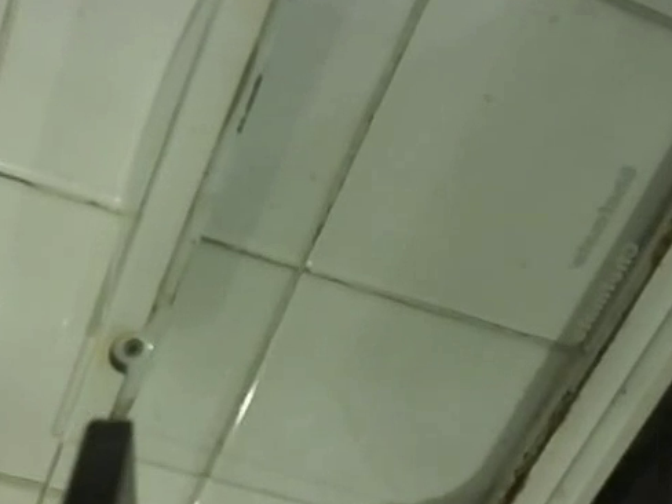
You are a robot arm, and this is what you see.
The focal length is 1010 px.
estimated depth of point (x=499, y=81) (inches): 12.8
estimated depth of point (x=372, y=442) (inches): 14.7
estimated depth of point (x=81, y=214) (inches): 12.3
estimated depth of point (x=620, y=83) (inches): 13.2
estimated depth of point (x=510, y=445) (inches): 15.2
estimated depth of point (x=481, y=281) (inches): 13.9
